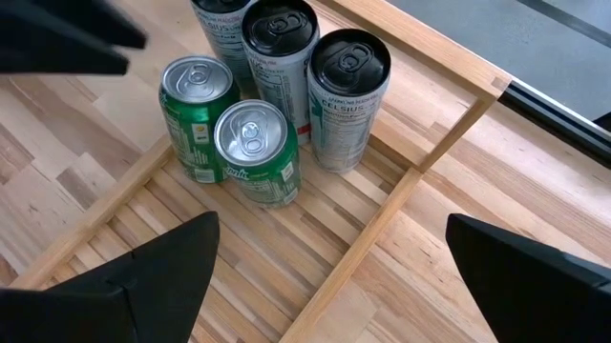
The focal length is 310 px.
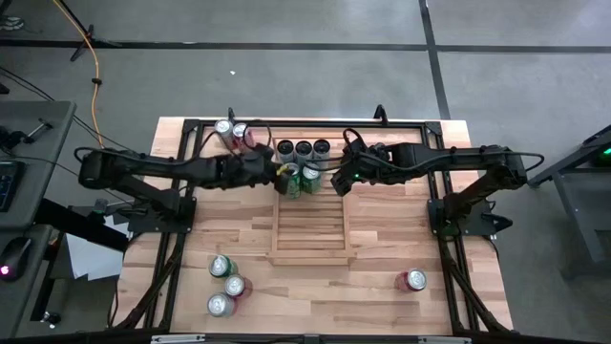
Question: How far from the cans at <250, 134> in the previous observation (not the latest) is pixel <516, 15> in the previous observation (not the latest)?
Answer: The distance is about 174.3 centimeters.

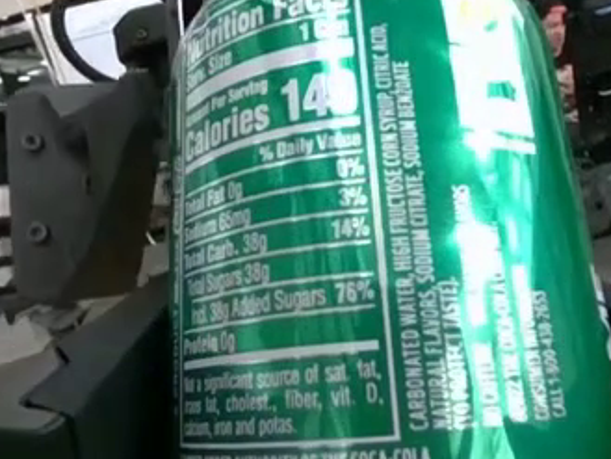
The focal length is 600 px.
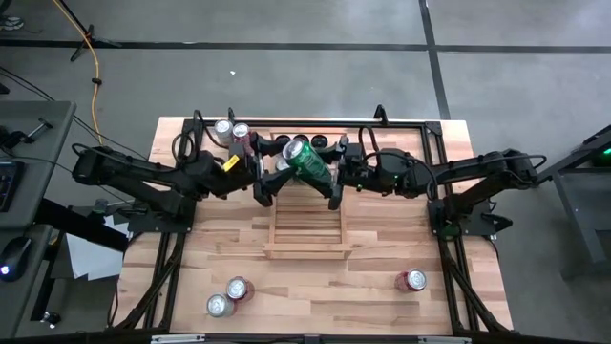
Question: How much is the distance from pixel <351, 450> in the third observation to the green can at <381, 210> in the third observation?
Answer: approx 2.8 centimeters

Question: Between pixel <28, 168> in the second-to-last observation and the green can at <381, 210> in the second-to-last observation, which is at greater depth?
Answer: Pixel <28, 168> in the second-to-last observation lies farther out.

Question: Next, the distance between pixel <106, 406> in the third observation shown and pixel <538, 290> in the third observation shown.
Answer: 5.3 centimeters

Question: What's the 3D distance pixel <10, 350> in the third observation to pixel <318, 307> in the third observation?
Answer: Roughly 315.9 centimeters in a straight line.

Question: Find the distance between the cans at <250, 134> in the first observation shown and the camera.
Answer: It's about 22.4 centimeters away.

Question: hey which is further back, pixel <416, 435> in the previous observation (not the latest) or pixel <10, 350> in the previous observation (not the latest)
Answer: Pixel <10, 350> in the previous observation (not the latest) lies farther out.

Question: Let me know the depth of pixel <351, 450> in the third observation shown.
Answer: Pixel <351, 450> in the third observation shown sits about 6.7 centimeters away.

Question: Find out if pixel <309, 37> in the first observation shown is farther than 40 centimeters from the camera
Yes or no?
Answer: No.

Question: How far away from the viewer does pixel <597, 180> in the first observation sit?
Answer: Roughly 33.5 centimeters from the viewpoint.

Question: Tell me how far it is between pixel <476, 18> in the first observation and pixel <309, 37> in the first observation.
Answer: About 158.7 centimeters.

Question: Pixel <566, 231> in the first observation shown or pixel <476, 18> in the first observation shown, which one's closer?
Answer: Pixel <566, 231> in the first observation shown is closer.

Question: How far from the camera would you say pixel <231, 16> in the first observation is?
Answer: Close to 22.7 centimeters.

